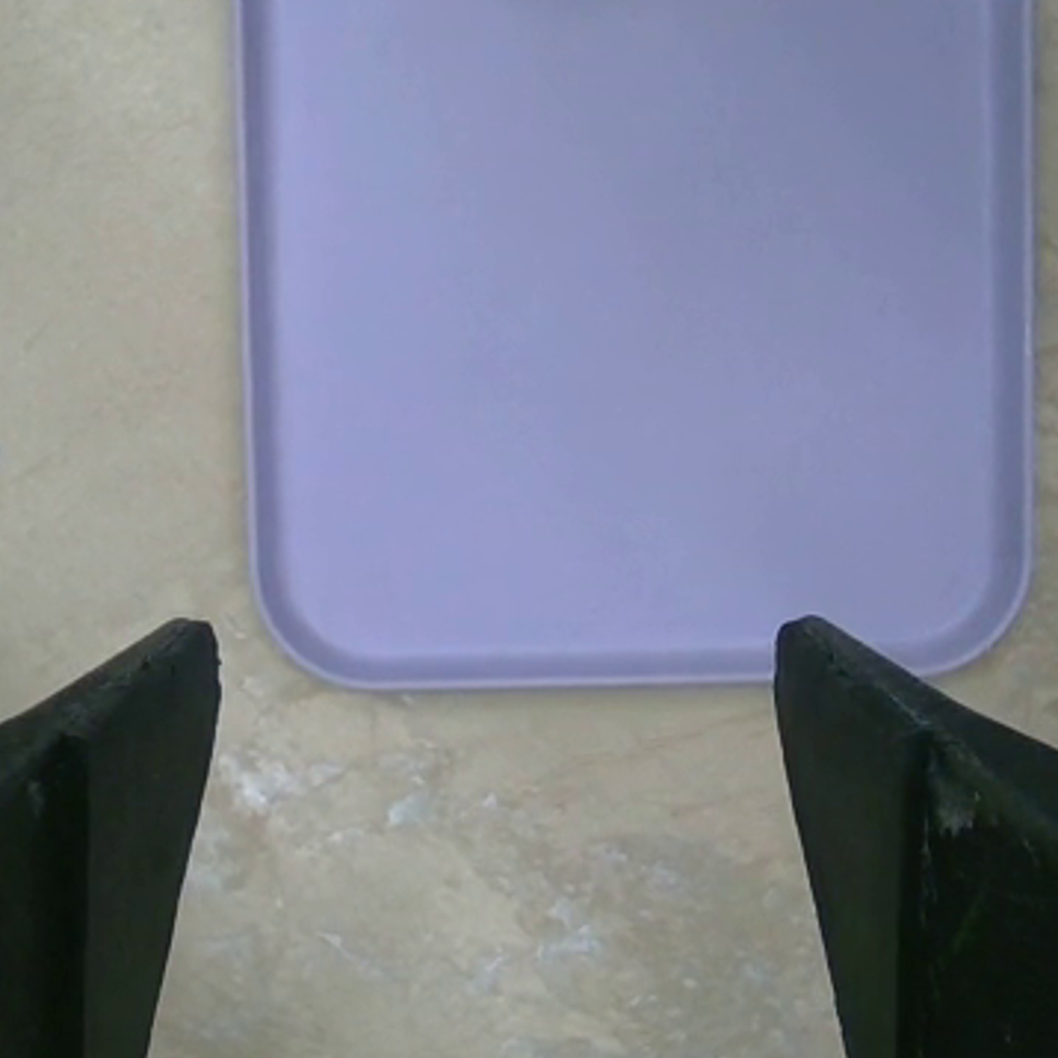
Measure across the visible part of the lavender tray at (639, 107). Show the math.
Actual span ~ 22.1 cm
Opposite edges: (246, 239), (1029, 239)
Span in pixels = 1029 - 246 = 783 px
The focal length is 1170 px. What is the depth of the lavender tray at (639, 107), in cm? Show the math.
Distance = focal length * actual span / span in pixels = 1170 * 22.1 / 783 = 33.0 cm
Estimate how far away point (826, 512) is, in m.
0.337
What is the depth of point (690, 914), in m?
0.347
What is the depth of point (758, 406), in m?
0.335
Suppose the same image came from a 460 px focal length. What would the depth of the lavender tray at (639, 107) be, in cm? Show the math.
Distance = focal length * actual span / span in pixels = 460 * 22.1 / 783 = 13.0 cm
